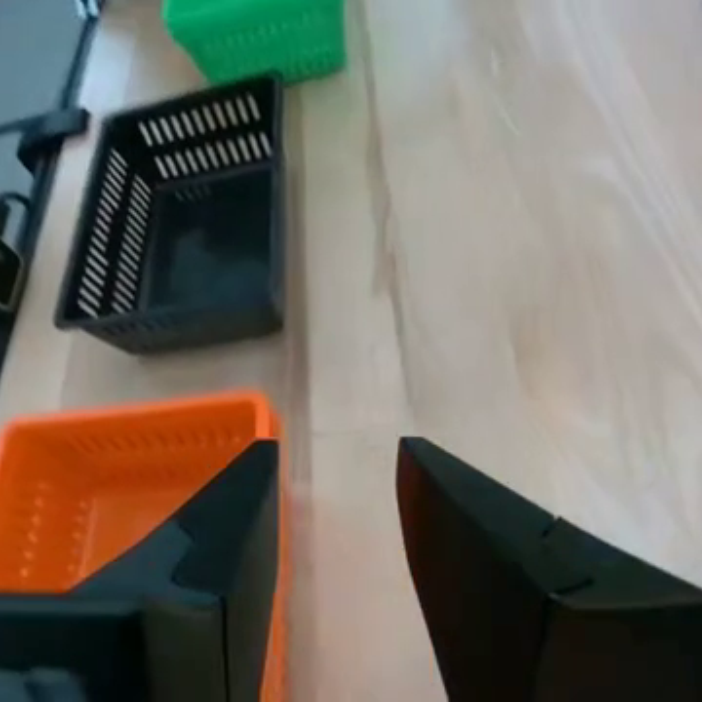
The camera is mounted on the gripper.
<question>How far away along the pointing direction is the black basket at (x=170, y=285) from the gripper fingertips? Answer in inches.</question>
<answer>10.1 inches forward.</answer>
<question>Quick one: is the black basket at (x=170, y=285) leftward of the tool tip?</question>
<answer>yes</answer>
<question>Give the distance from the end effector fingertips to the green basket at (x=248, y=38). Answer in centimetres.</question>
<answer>Estimated at 35.1 centimetres.</answer>
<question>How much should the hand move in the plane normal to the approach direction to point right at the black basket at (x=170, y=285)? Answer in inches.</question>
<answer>The gripper should go 2.8 inches left and 1.3 inches down.</answer>
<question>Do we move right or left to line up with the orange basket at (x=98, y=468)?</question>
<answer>Left, that's it.</answer>
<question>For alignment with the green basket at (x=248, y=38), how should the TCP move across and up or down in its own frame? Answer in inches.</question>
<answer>The alignment correction needed for the green basket at (x=248, y=38) in the gripper's frame is 1.1 inches left and 4.1 inches up.</answer>
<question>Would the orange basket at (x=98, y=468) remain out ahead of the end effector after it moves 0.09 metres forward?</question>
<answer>yes</answer>
